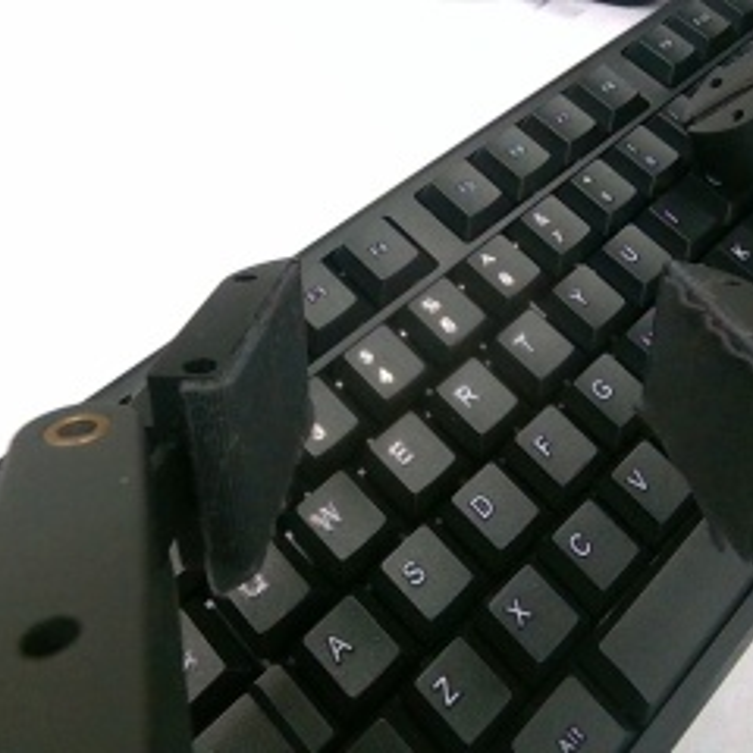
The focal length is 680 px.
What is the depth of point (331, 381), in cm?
14.6
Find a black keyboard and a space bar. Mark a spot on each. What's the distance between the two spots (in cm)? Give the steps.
Black keyboard: at (500, 603), depth ≈ 12.8 cm
Space bar: at (657, 638), depth ≈ 12.9 cm
Gap across the image ≈ 3.1 cm
Depth gap = 12.9 - 12.8 = 0.1 cm
Total distance = √(gap across the image² + depth gap²) = √(3.1² + 0.1²) = 3.1 cm
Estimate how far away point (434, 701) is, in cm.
11.9
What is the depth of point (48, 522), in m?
0.063
